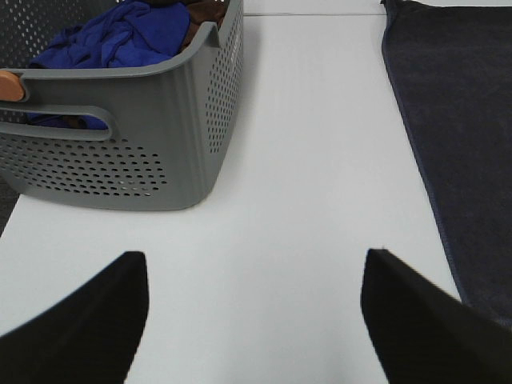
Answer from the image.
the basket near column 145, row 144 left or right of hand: left
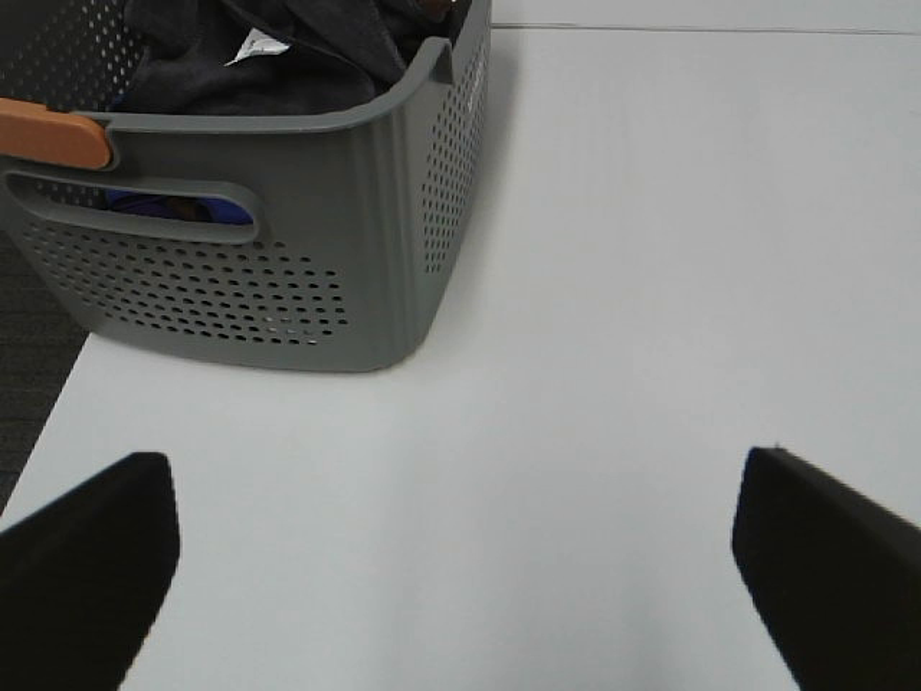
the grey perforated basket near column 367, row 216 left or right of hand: left
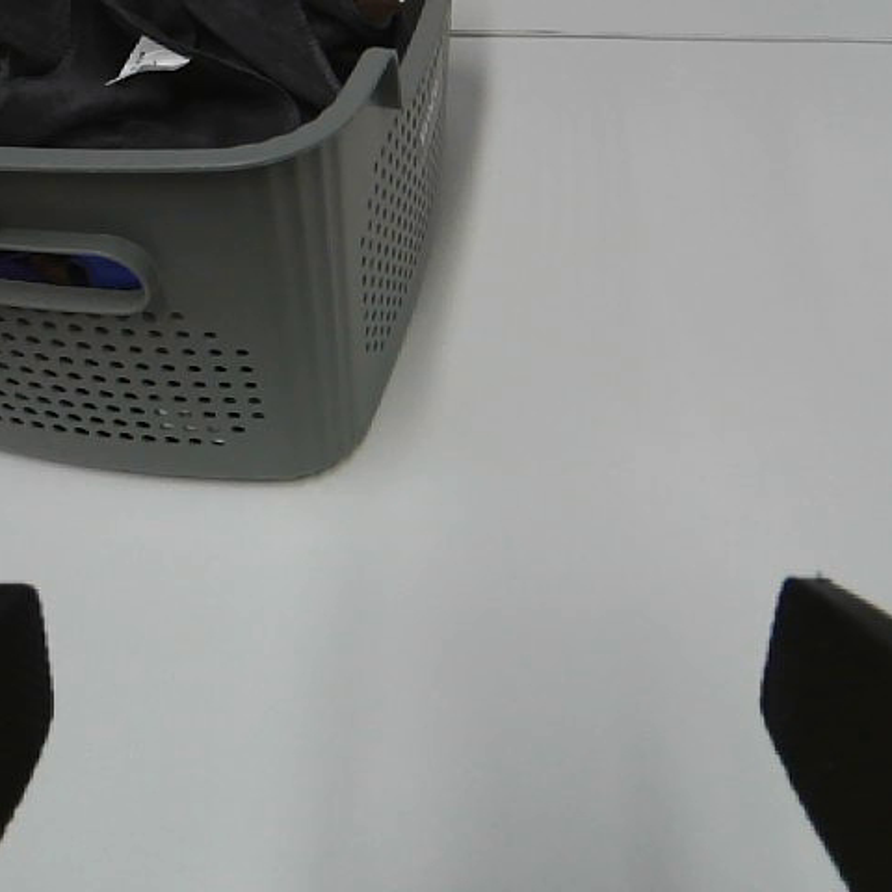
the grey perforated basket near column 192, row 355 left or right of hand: left
